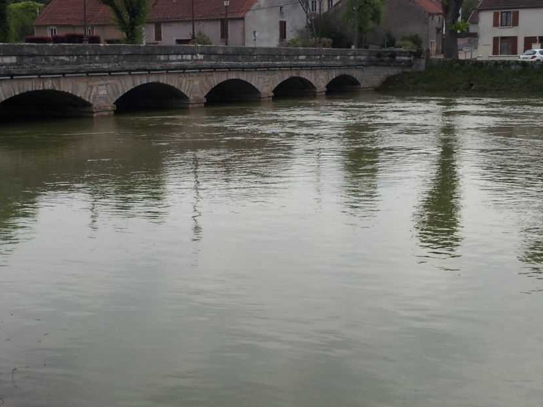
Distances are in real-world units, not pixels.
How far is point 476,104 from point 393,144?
19035 mm

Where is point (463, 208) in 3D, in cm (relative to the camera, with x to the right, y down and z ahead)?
(310, 9, 1445)

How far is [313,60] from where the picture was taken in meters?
48.4

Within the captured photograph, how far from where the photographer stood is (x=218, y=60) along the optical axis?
39812mm

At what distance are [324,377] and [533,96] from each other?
143ft

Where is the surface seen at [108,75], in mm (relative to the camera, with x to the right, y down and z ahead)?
(-6076, -4775, 32903)

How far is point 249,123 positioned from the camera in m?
31.1

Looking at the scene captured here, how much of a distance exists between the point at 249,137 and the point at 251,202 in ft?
37.2

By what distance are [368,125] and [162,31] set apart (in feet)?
131

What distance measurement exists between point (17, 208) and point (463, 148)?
41.2 feet

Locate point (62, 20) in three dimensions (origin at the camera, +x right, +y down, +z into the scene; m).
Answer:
(-16.77, -14.72, 70.40)

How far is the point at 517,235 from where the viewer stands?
1242 centimetres

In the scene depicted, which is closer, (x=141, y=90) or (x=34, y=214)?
(x=34, y=214)

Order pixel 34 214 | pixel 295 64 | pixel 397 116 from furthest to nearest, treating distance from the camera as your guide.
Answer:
pixel 295 64
pixel 397 116
pixel 34 214

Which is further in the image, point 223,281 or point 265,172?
point 265,172

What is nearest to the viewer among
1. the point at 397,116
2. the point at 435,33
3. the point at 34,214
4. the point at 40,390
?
the point at 40,390

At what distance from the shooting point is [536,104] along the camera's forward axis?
41284 millimetres

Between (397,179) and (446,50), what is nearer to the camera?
(397,179)

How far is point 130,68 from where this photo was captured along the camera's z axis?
111 feet

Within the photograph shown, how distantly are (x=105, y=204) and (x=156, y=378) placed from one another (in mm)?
7861

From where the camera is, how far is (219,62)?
1571 inches

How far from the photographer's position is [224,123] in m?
31.3

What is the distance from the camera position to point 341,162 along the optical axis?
20.3 m
